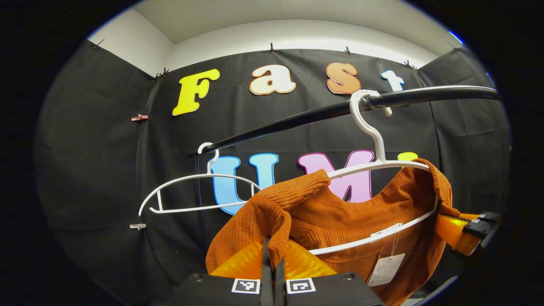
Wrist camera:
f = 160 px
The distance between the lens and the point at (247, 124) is 732 mm.
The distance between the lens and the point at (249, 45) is 903 mm.
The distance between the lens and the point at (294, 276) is 70 mm.
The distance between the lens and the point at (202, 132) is 742 mm.
